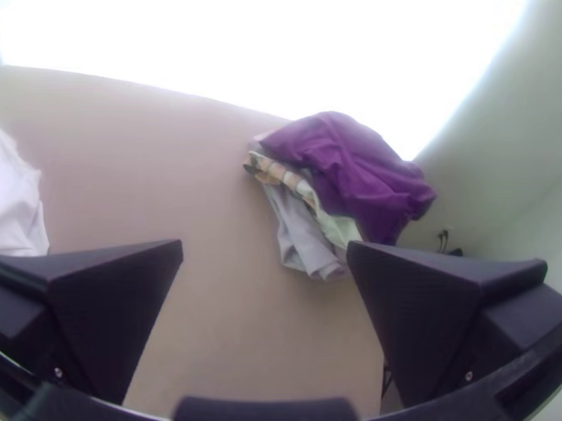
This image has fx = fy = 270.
Operator: The grey cloth: how wide (mm)?
Robot: Maybe 65mm.
